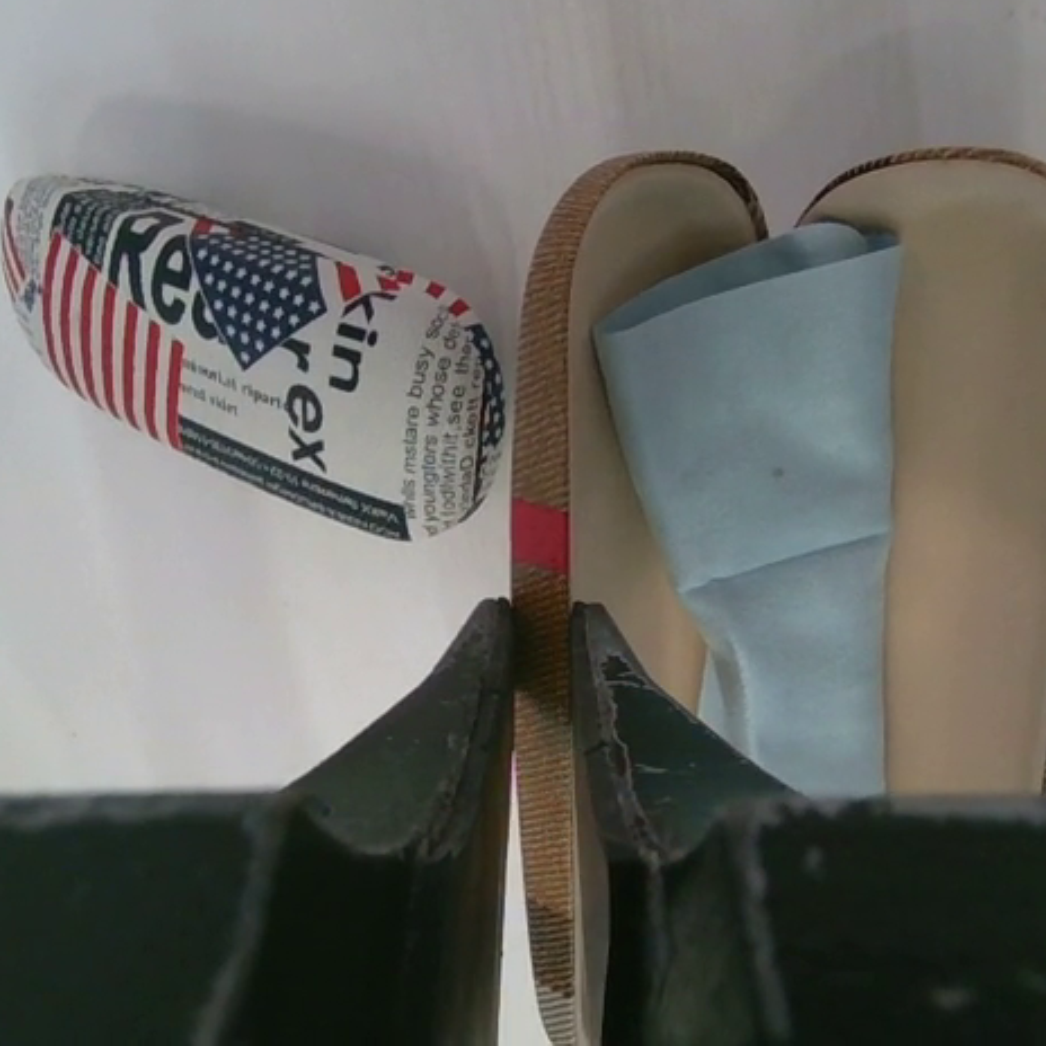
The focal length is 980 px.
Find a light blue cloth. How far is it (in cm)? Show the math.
Location: (749, 348)
Endpoints: (643, 504), (888, 511)
Span in pixels = sqrt((888 - 643)**2 + (511 - 504)**2) = 245 px
Actual span ~ 4.1 cm
Distance = focal length * actual span / span in pixels = 980 * 4.1 / 245 = 16.4 cm
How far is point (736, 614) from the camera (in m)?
0.169
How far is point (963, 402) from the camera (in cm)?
15.2
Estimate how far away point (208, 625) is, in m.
0.310
